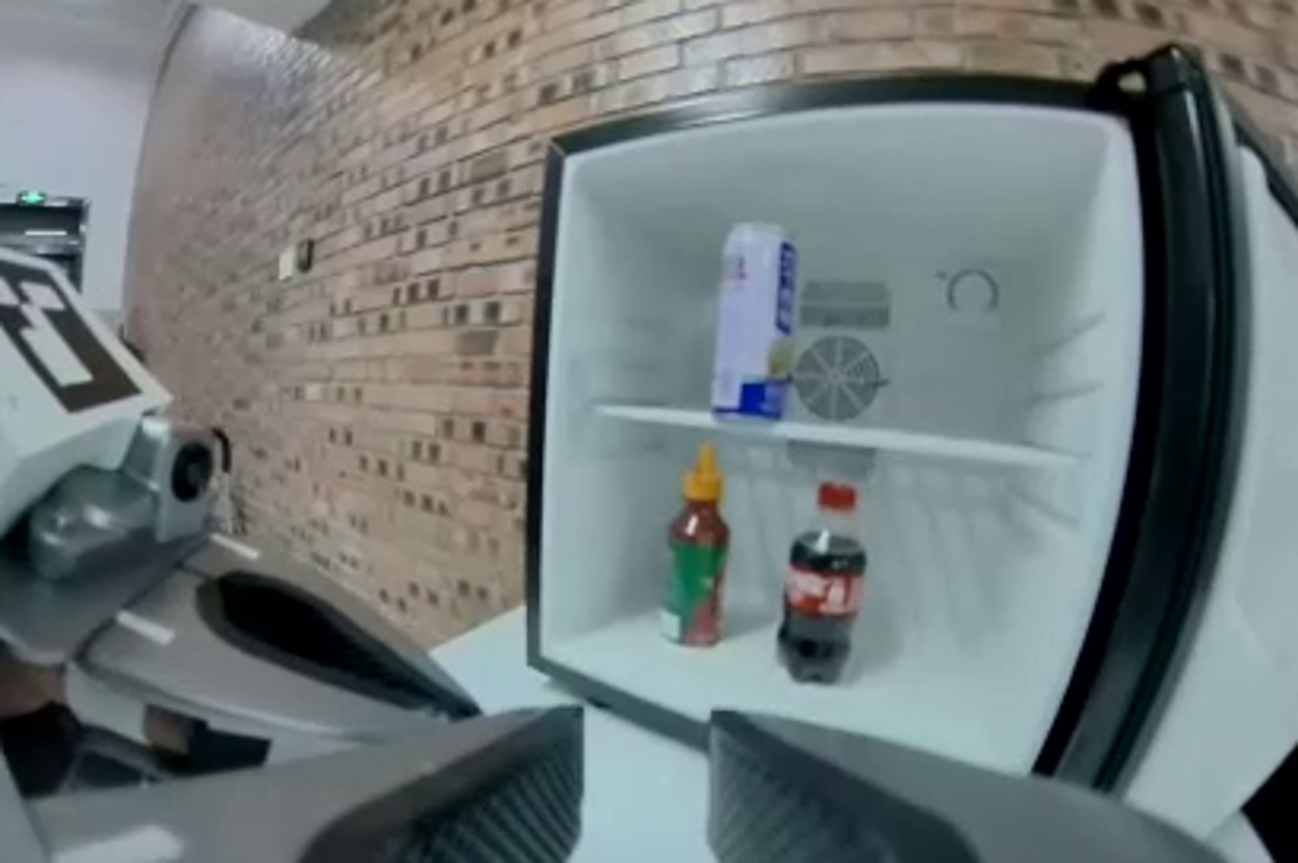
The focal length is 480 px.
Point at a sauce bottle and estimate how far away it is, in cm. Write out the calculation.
Pixel: (699, 550)
Opposite edges: (699, 452), (699, 645)
Size in pixels = 645 - 452 = 193 px
Actual size ~ 17.2 cm
Depth = focal length * actual size / size in pixels = 480 * 17.2 / 193 = 42.8 cm
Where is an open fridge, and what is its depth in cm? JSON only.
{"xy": [1017, 261], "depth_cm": 34.3}
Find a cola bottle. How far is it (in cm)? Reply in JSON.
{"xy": [823, 585], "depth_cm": 33.8}
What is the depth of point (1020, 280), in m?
0.35
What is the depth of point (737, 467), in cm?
52.1
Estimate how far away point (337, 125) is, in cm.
112.8
